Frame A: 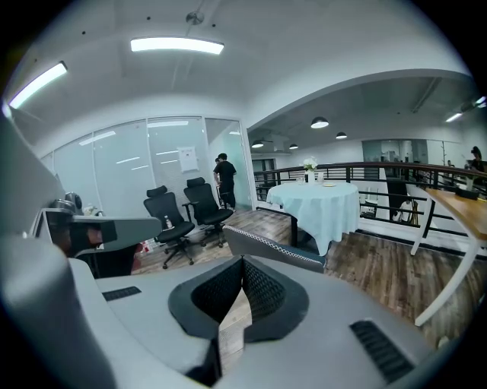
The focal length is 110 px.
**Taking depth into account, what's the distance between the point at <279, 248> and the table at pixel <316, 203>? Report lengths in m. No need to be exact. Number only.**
0.7

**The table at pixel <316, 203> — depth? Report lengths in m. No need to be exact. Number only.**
0.8

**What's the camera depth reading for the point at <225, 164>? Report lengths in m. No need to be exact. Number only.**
2.8

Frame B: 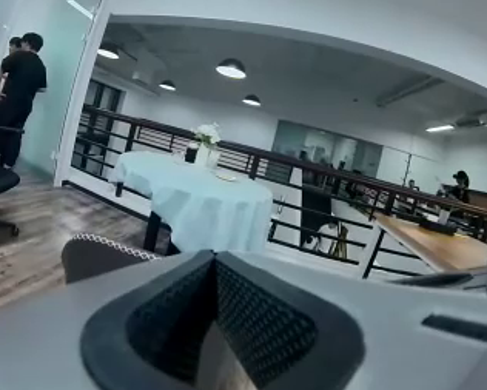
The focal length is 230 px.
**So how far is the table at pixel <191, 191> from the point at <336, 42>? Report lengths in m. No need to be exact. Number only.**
1.9

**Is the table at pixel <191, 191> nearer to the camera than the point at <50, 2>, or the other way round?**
table at pixel <191, 191>

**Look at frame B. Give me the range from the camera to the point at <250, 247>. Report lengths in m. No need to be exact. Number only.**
1.3

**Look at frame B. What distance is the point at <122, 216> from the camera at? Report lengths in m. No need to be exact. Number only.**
2.1

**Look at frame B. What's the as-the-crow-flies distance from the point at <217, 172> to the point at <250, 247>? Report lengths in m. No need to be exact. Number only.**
0.6

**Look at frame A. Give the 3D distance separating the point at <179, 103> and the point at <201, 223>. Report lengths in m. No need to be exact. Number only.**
2.3

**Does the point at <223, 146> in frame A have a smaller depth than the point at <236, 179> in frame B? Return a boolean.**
false

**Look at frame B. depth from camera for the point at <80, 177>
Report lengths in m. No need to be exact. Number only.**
2.4

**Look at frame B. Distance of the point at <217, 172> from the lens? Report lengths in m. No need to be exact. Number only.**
1.7

